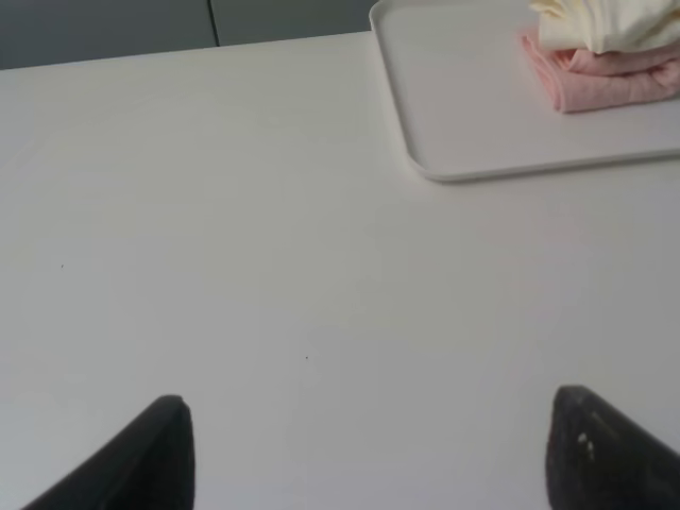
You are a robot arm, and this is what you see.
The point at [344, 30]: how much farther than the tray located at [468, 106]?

4 inches.

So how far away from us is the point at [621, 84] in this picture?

22 inches.

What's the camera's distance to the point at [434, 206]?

20 inches.

